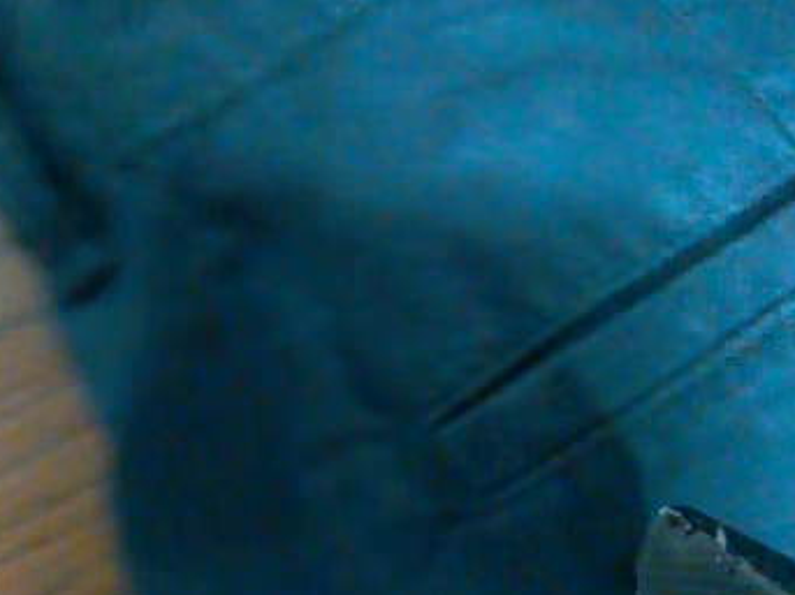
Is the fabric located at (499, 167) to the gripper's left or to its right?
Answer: right
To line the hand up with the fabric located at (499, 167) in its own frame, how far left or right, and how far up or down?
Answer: 3.6 cm to the right, 3.5 cm up
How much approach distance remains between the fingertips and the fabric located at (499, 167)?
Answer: 5.0 cm
